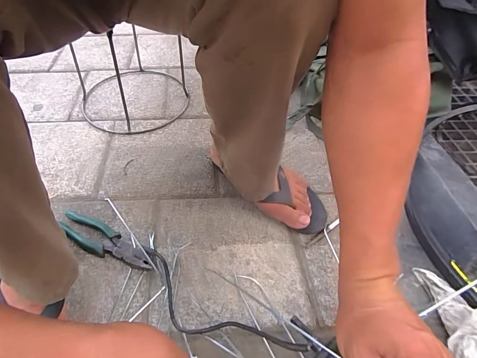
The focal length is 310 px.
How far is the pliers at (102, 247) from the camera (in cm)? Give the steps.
Opposite edges: (60, 222), (147, 270)
Physical size across the line of sight ≈ 17.7 cm
Apparent size = sqrt((147 - 60)^2 + (270 - 222)^2) = 99 px
Distance from the camera = focal length * physical size / apparent size = 310 * 17.7 / 99 = 55.4 cm
